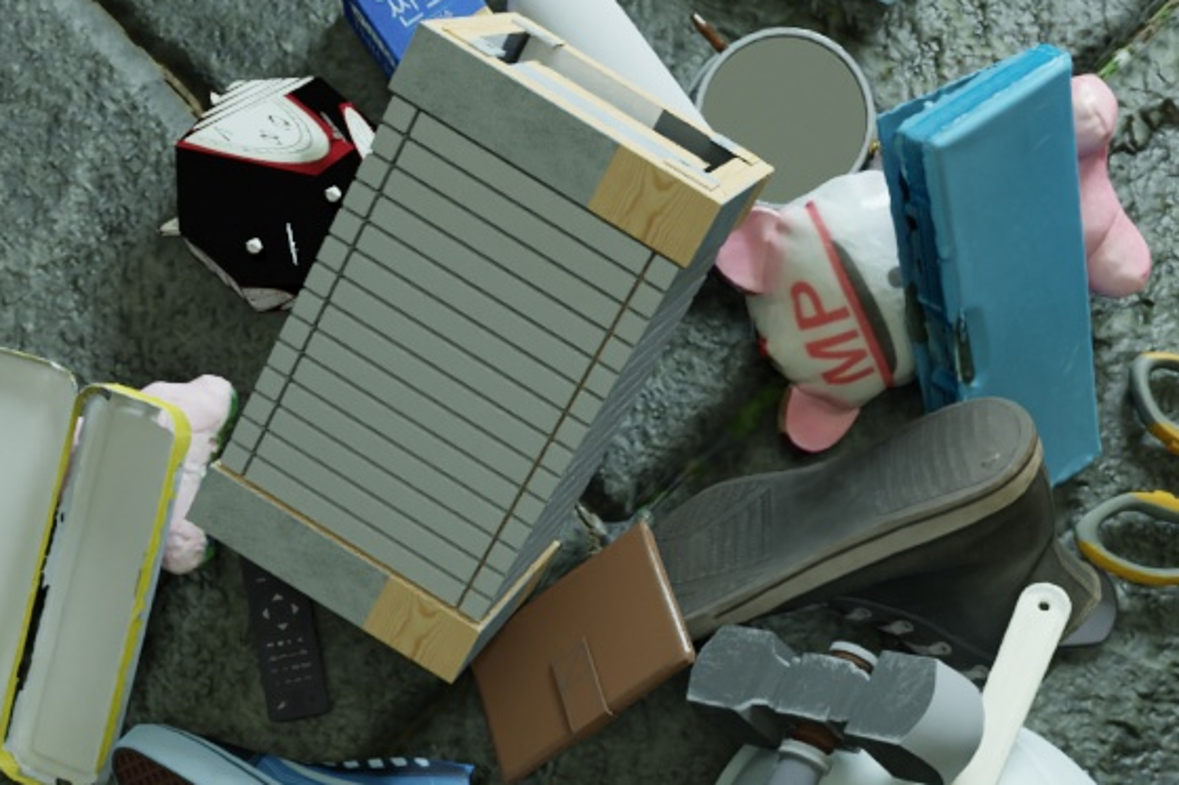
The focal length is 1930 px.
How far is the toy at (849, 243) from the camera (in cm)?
96.5
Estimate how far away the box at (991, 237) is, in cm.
92.0
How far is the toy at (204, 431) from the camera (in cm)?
97.5
